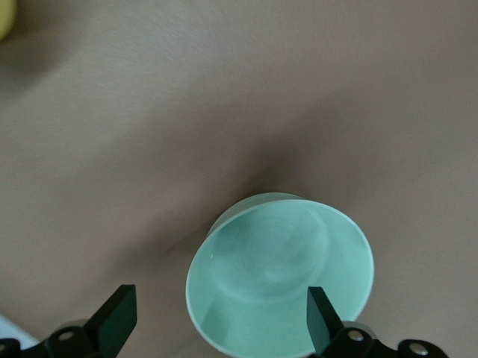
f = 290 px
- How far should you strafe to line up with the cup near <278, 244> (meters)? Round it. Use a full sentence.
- Laterally, the cup near <278, 244> lies away from the gripper tips by 0.04 m to the right.
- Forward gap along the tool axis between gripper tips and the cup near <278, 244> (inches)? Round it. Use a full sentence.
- Counting only the direction the gripper points, the cup near <278, 244> is ahead of the jaw tips by 2 in.
